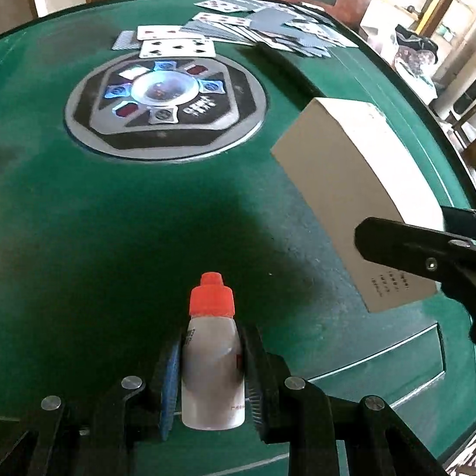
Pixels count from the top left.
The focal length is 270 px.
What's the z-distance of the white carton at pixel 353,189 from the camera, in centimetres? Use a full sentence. From where the picture was taken, the white carton at pixel 353,189 is about 10.2 centimetres away.
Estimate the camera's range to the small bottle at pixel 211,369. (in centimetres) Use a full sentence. The estimated depth of the small bottle at pixel 211,369 from the camera is 10.2 centimetres.
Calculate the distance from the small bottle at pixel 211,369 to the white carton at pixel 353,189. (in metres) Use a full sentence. The small bottle at pixel 211,369 and the white carton at pixel 353,189 sit about 0.097 metres from each other.
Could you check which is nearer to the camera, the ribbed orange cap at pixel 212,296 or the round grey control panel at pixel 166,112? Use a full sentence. In this photo, of the ribbed orange cap at pixel 212,296 and the round grey control panel at pixel 166,112, the one closer to the camera is the ribbed orange cap.
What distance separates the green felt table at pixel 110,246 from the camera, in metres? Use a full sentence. From where the picture was taken, the green felt table at pixel 110,246 is about 0.160 metres away.
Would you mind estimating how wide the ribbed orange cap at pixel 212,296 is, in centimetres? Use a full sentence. The width across the ribbed orange cap at pixel 212,296 works out to 1.9 centimetres.
